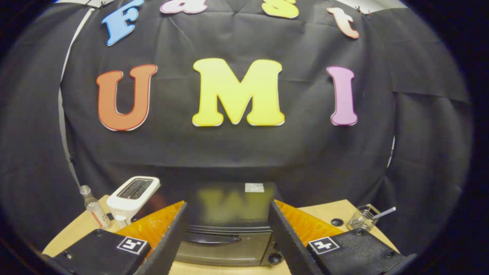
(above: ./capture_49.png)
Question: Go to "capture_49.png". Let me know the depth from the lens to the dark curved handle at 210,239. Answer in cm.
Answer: 23.2 centimetres

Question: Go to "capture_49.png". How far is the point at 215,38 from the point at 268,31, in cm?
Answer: 23.3 centimetres

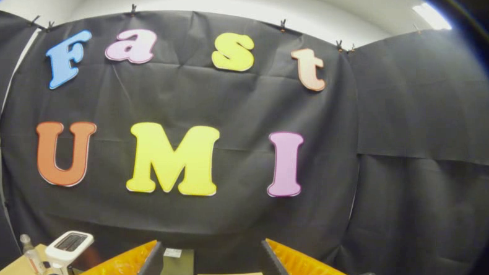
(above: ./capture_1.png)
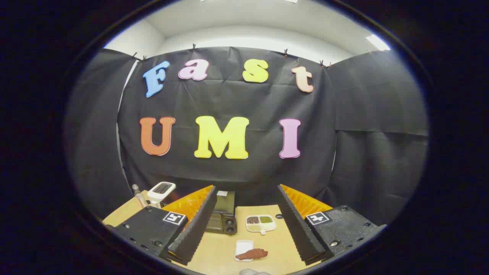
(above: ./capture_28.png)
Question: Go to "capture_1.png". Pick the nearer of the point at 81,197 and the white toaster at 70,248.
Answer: the white toaster at 70,248

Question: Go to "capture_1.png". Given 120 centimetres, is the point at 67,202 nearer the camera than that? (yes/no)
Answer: yes

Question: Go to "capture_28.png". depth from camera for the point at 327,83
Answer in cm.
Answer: 82.4 centimetres

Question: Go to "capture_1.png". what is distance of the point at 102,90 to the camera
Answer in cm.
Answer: 66.9 centimetres

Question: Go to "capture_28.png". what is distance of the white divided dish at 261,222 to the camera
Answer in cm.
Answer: 51.3 centimetres

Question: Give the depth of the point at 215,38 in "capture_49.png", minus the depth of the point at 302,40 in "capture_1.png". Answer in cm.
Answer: -41.4 centimetres

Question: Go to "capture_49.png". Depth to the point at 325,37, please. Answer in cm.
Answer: 58.7 centimetres

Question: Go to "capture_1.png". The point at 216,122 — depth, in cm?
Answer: 79.6 centimetres

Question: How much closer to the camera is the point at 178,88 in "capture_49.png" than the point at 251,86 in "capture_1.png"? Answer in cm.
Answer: 28.2 centimetres

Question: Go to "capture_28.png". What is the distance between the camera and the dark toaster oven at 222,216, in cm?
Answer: 37.6 centimetres

